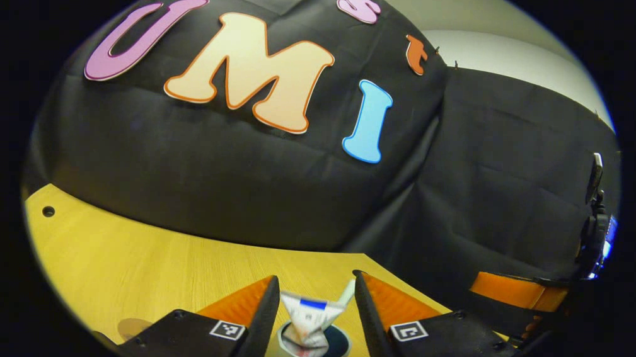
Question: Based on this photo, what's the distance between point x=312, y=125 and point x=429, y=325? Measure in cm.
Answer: 49.9 cm.

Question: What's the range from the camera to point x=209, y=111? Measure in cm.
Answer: 36.5 cm.

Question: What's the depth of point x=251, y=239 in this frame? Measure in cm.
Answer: 48.0 cm.

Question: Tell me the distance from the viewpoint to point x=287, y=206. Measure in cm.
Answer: 50.1 cm.

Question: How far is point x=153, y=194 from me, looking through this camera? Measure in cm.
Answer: 33.7 cm.

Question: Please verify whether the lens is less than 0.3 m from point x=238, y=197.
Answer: No.

